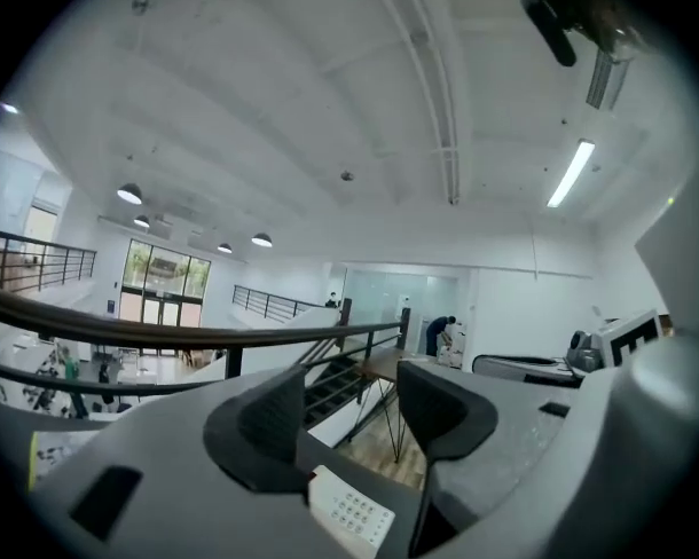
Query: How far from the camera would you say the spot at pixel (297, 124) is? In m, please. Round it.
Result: 2.12 m from the camera.
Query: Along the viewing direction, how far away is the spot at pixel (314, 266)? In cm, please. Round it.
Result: About 493 cm.
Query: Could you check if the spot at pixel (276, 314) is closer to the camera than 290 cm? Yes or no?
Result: no
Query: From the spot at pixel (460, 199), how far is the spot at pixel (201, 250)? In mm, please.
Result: Roughly 8072 mm in a straight line.
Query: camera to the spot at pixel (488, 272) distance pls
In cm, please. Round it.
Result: Maybe 263 cm.
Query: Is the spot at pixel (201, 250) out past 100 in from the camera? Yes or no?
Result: yes
